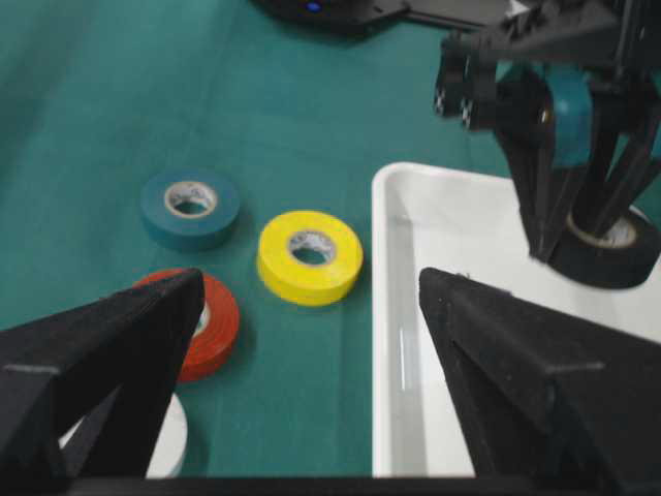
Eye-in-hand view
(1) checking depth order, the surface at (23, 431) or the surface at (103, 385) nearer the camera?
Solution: the surface at (23, 431)
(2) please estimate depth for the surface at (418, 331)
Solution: 45.4 centimeters
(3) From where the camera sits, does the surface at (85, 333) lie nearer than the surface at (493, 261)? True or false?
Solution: true
